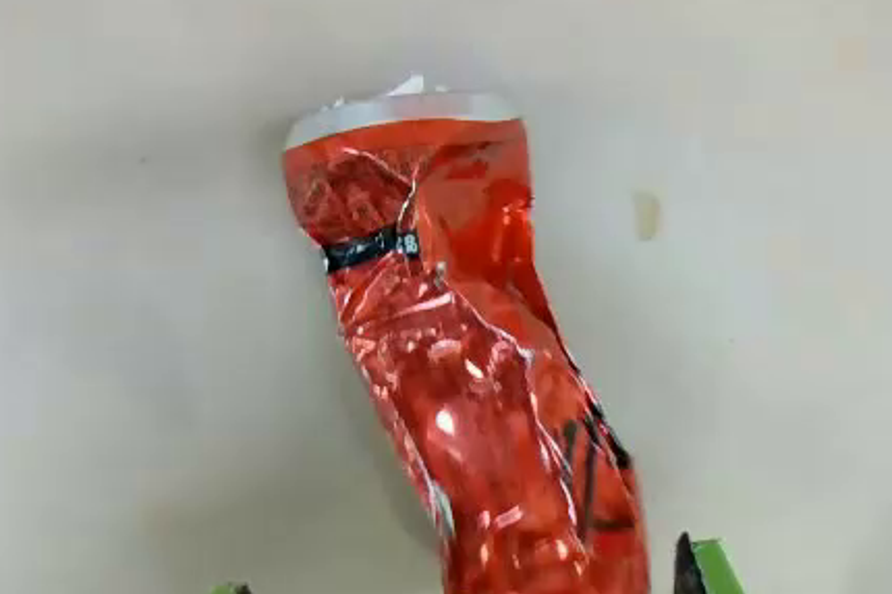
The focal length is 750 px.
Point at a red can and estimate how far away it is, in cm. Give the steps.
Position in the image: (457, 412)
Edges: (374, 404), (563, 342)
Apparent size = sqrt((563 - 374)^2 + (404 - 342)^2) = 199 px
True size: about 4.2 cm
Distance = focal length * true size / apparent size = 750 * 4.2 / 199 = 15.8 cm
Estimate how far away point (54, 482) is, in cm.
19.0
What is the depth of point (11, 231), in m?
0.176
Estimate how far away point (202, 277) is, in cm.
18.3
